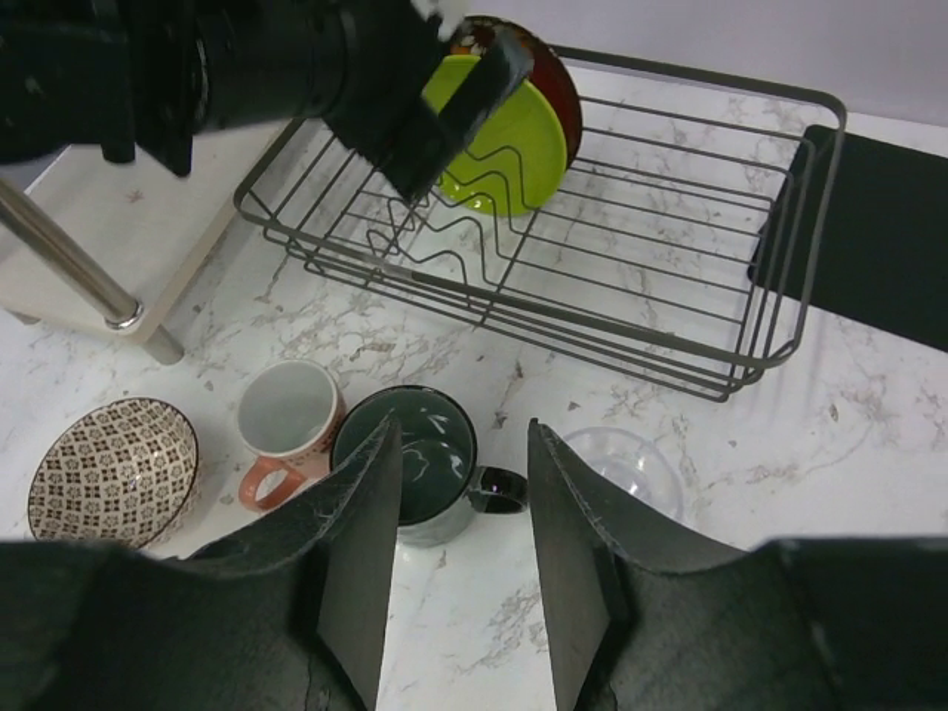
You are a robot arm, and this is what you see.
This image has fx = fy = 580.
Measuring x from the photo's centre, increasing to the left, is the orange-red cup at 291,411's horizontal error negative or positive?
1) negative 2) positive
2
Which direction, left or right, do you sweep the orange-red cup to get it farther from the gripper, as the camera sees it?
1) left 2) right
1
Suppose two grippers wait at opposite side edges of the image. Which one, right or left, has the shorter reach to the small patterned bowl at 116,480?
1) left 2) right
1
